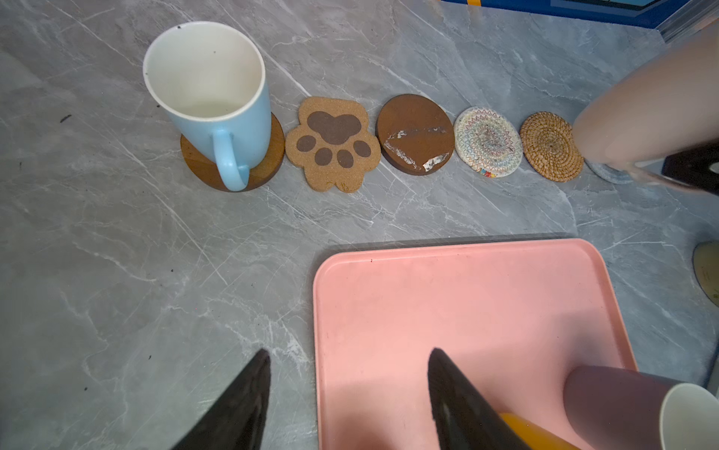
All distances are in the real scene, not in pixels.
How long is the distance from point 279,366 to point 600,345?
1.265 ft

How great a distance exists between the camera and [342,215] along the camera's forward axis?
0.981 feet

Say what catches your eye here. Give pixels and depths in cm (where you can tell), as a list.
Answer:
- brown disc (268,163): 28.8 cm
- tray (466,291): 29.8 cm
- blue cup (217,98)

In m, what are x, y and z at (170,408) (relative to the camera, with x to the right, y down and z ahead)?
(-0.161, 0.157, 0.225)

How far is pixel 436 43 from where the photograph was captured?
1.310ft

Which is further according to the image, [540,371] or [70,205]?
[540,371]

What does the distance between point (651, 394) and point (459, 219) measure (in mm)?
219

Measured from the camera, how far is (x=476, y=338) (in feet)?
0.940

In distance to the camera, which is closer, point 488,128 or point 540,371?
point 540,371

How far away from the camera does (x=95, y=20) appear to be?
30.6 cm

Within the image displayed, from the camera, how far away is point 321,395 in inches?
9.60

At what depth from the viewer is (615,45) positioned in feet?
1.584

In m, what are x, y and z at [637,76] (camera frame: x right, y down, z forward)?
(0.253, -0.118, 0.222)

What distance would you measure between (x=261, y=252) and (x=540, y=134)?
0.425m

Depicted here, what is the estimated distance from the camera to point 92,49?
0.296 m

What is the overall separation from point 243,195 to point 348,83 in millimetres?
202

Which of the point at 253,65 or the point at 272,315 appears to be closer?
the point at 253,65

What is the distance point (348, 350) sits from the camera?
259 mm
